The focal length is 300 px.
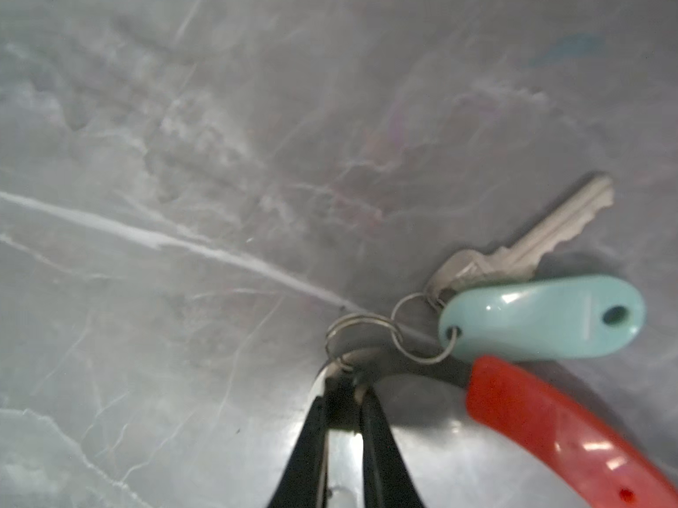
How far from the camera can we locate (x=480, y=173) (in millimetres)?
67

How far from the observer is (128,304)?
9.6cm

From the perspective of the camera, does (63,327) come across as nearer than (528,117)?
No

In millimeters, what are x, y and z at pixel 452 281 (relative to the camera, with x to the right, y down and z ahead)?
(28, 6, 73)

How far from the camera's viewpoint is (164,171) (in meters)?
0.08

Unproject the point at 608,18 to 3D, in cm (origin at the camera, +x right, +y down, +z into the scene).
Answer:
(5.4, -4.5, 5.7)

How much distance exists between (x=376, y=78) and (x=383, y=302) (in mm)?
52

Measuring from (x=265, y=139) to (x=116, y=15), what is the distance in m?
0.05

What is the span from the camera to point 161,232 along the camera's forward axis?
0.09m

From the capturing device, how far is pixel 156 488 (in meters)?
0.11

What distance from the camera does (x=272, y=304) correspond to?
3.37 inches

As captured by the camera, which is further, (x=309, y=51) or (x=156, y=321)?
(x=156, y=321)

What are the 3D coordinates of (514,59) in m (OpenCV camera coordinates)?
(0.038, -0.039, 0.061)

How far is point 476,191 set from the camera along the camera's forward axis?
0.07m

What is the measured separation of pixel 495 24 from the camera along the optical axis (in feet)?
0.20

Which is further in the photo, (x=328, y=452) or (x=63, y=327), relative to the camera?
(x=63, y=327)

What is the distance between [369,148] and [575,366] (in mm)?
71

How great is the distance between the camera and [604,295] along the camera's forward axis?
64mm

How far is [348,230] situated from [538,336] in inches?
2.00

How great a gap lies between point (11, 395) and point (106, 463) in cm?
4.4
